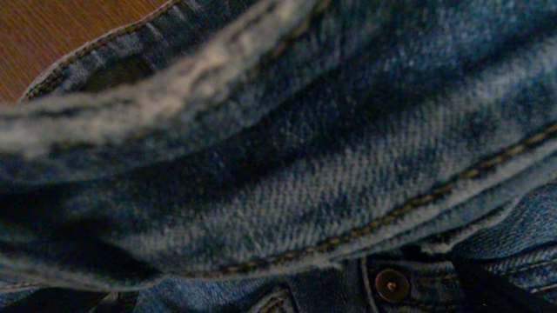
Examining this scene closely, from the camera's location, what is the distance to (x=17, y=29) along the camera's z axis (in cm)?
11.8

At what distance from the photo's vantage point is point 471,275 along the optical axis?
0.069m

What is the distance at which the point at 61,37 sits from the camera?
0.118 m

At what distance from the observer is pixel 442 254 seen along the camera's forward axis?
7.9cm

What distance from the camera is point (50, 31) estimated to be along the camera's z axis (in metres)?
0.118

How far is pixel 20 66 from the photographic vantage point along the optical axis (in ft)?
0.385

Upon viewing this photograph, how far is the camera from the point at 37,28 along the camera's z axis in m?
0.118

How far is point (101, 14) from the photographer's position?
0.387 ft

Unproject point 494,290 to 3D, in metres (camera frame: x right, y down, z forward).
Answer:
(0.048, 0.030, 0.062)

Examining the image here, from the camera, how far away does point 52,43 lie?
0.118 metres
